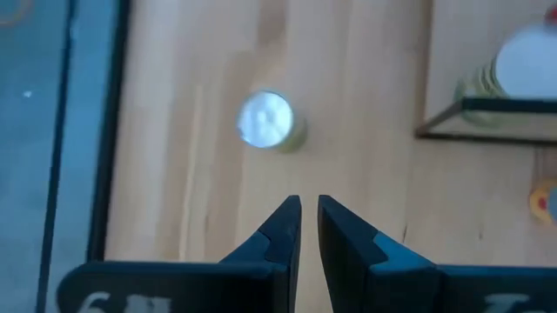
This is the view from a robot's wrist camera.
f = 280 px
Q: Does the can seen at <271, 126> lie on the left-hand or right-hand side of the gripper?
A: left
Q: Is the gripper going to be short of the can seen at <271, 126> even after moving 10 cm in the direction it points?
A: Yes
